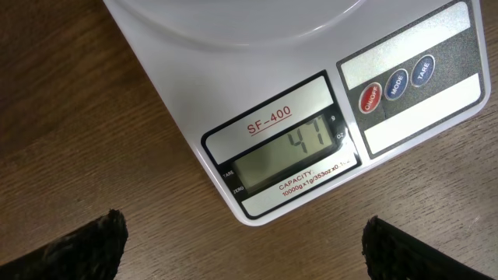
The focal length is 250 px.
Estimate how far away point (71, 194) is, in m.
0.145
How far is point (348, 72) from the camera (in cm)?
12.0
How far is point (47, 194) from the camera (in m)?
0.144
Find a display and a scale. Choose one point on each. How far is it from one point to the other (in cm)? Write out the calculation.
Display: pixel (306, 140), depth ≈ 12.8 cm
Scale: pixel (308, 86), depth ≈ 12.0 cm
Offset in the image plane ≈ 2.5 cm
Depth offset = 12.8 − 12.0 = 0.8 cm
Total distance = √(offset in the image plane² + depth offset²) = √(2.5² + 0.8²) = 2.6 cm
